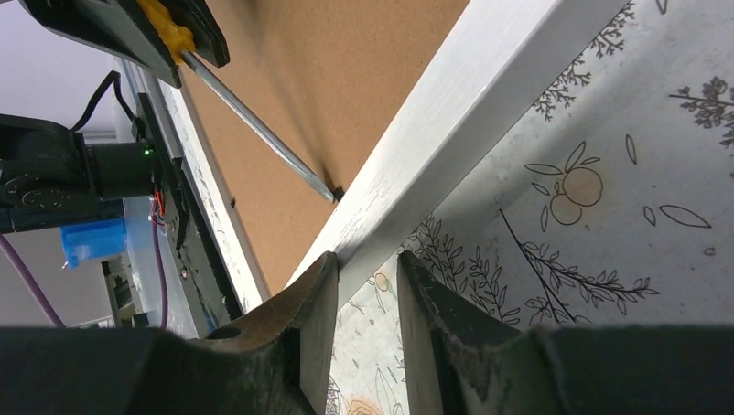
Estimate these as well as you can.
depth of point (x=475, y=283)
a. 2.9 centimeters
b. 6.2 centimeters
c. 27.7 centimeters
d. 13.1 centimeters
d. 13.1 centimeters
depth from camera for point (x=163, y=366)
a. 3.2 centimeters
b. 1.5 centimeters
a. 3.2 centimeters
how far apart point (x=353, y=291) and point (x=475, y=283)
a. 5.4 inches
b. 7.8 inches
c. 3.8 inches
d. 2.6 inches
d. 2.6 inches
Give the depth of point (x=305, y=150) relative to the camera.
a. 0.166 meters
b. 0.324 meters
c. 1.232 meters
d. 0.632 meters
a. 0.166 meters
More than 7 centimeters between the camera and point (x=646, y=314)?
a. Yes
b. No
a. Yes
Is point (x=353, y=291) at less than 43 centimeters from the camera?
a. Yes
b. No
a. Yes
